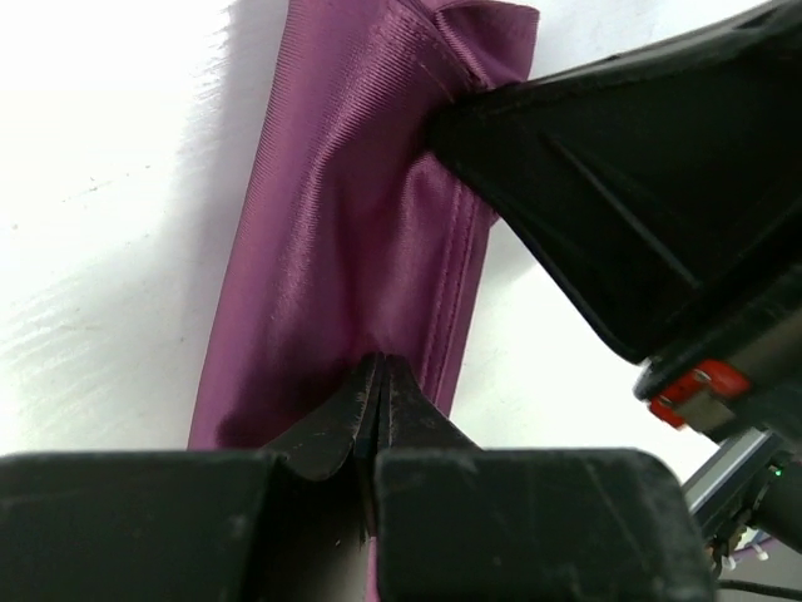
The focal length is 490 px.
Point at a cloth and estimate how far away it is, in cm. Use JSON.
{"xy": [340, 213], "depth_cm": 12.9}
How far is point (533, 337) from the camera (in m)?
0.201
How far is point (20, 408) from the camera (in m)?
0.114
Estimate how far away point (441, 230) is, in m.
0.146
